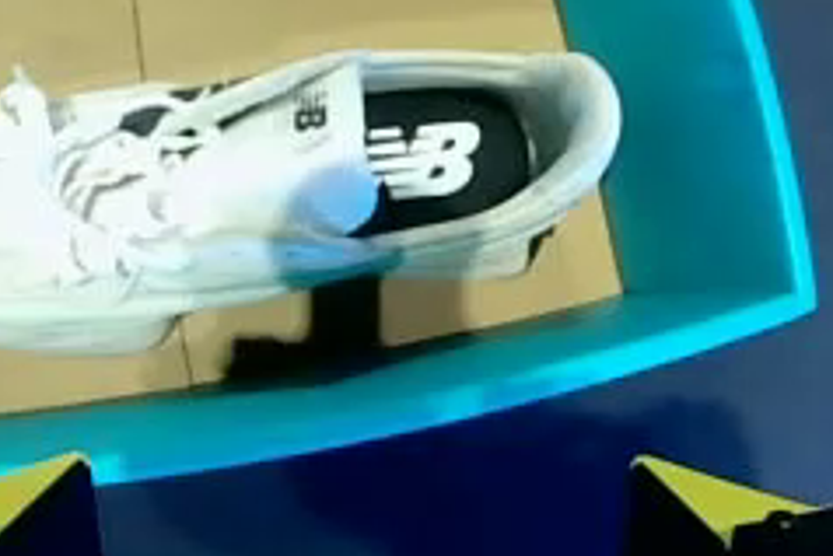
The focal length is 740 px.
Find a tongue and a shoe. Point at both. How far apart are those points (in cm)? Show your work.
Tongue: at (288, 166), depth: about 22.3 cm
Shoe: at (71, 225), depth: about 23.6 cm
Difference across the image: about 7.8 cm
Depth difference = 23.6 - 22.3 = 1.3 cm
Total distance = sqrt(difference across the image^2 + depth difference^2) = sqrt(7.8^2 + 1.3^2) = 7.9 cm
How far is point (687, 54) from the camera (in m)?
0.261
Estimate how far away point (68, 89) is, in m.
0.327
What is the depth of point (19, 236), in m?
0.241
